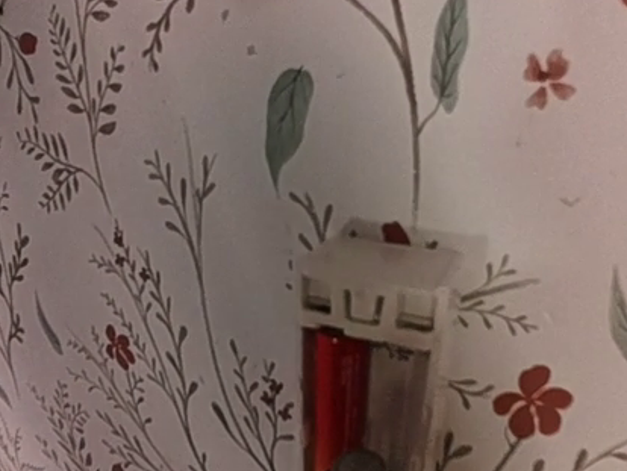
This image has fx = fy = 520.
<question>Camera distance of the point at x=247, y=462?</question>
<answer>14.5 cm</answer>
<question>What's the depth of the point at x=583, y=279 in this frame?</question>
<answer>9.2 cm</answer>
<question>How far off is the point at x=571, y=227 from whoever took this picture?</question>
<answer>9.1 cm</answer>
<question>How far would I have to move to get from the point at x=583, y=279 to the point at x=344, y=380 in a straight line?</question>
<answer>5.1 cm</answer>
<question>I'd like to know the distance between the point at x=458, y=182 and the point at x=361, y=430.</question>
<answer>5.4 cm</answer>
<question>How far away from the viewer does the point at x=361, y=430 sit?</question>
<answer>10.0 cm</answer>
